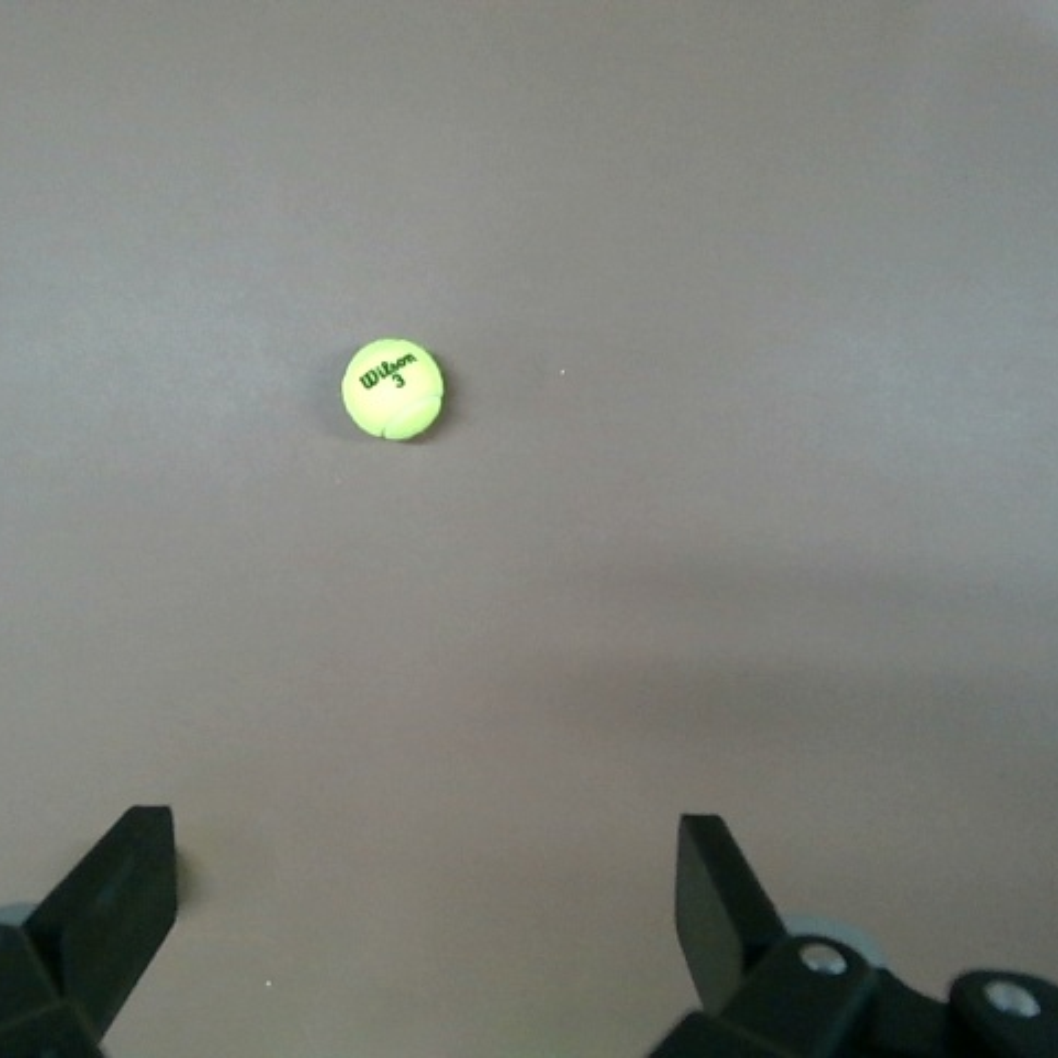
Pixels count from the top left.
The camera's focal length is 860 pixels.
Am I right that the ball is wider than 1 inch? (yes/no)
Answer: Yes.
